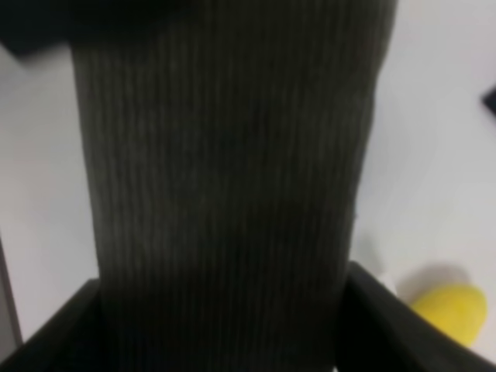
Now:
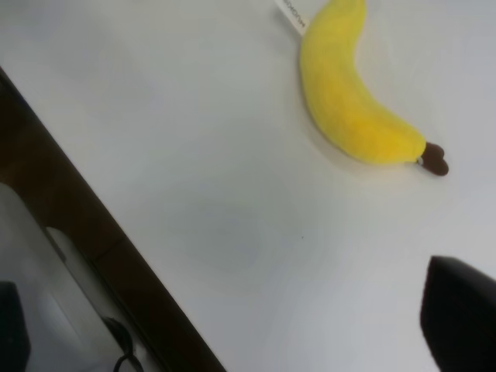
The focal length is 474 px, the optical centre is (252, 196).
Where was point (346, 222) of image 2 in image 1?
out of view
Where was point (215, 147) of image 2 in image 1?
out of view
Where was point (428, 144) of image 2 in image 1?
out of view
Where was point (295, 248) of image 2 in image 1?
out of view
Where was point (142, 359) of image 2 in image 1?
out of view
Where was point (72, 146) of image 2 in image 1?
out of view
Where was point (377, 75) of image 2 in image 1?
out of view
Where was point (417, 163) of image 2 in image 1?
out of view
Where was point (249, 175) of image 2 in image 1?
out of view
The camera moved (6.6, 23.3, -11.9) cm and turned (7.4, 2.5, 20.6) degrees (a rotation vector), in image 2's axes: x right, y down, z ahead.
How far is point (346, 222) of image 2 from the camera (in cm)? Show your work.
Match in image 1: out of view, so can't triangulate
Estimated depth ≈ 35.1 cm
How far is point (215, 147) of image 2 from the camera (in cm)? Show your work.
Match in image 1: out of view, so can't triangulate
Estimated depth ≈ 38.0 cm
